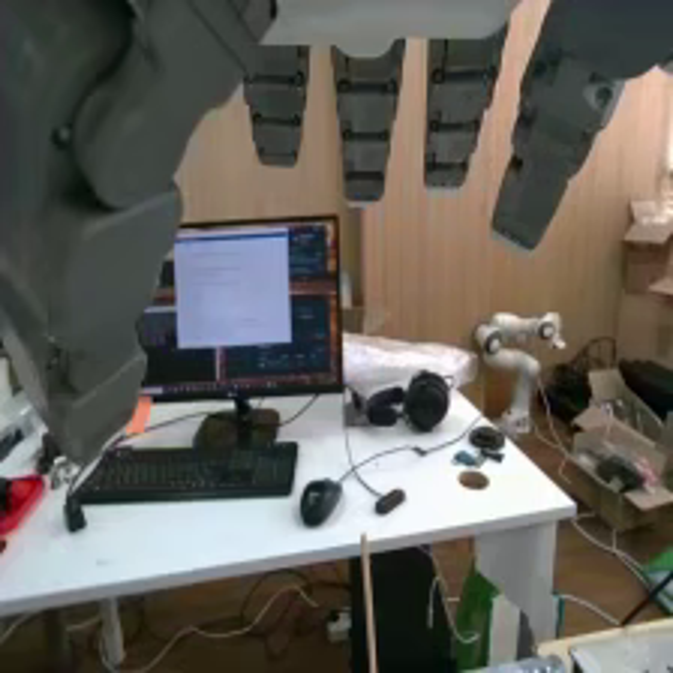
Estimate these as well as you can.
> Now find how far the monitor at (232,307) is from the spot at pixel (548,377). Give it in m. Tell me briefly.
That's roughly 2.70 m.
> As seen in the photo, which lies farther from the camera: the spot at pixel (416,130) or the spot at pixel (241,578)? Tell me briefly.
The spot at pixel (416,130) is farther.
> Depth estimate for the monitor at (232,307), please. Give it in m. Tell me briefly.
Maybe 0.98 m.
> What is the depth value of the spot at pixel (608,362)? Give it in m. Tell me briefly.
Close to 3.06 m.
